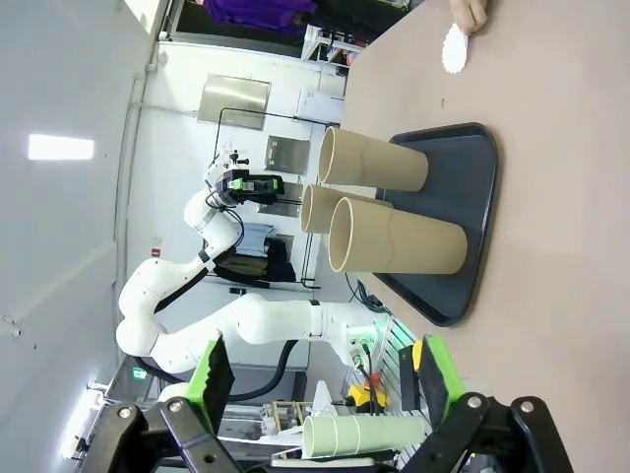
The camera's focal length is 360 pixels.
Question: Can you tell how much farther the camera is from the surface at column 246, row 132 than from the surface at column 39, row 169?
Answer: About 2.02 m further away.

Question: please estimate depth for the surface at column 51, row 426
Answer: Around 2.10 m.

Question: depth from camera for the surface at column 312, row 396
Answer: Estimated at 4.08 m.

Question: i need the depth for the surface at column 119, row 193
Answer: Around 3.61 m.

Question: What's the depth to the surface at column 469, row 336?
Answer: Depth: 0.39 m.

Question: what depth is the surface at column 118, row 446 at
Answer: Its depth is about 0.07 m.

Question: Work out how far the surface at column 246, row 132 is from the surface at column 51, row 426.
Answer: roughly 3.63 m

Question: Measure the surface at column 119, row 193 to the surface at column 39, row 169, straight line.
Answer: Roughly 1.74 m in a straight line.

